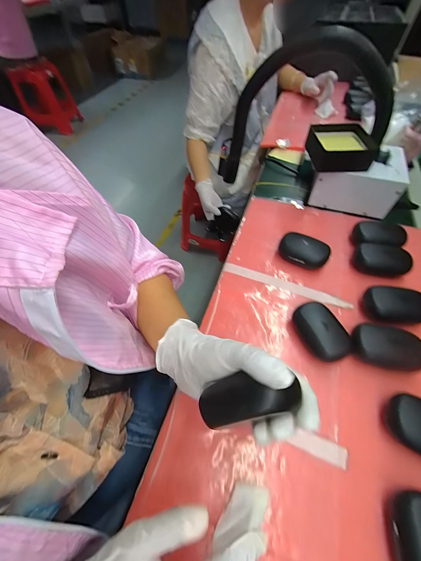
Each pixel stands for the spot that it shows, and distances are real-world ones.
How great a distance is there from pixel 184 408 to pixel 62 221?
24.9 cm

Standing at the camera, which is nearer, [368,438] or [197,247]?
[368,438]

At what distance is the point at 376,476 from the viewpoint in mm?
247

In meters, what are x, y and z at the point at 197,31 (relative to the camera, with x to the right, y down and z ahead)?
(-0.038, -0.717, 0.656)

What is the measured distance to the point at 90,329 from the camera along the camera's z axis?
200 millimetres

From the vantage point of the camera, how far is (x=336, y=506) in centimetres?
23.6

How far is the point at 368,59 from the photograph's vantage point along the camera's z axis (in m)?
0.35

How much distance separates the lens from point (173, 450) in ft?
0.87

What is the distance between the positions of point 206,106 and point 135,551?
3.191 ft

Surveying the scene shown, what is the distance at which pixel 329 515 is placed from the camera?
0.23 metres

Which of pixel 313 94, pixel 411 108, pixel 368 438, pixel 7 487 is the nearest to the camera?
pixel 7 487

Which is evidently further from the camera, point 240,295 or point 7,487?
point 240,295

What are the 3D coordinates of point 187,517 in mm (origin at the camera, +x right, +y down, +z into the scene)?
(-18, 190, 182)

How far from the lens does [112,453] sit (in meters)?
0.23

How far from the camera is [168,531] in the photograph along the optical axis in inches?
6.90

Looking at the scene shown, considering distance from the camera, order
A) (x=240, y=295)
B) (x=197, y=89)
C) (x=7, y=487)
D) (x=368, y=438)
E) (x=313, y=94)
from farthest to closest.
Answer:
1. (x=313, y=94)
2. (x=197, y=89)
3. (x=240, y=295)
4. (x=368, y=438)
5. (x=7, y=487)

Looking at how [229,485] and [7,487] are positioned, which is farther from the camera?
[229,485]

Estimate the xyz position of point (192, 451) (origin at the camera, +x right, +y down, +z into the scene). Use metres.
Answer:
(-0.021, 0.197, 0.262)

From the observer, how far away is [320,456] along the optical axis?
0.843 ft

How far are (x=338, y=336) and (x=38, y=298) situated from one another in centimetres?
33.0

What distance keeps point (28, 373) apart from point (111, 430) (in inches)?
4.99

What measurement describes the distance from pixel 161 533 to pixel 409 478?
258 mm

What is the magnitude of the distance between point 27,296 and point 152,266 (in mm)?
185
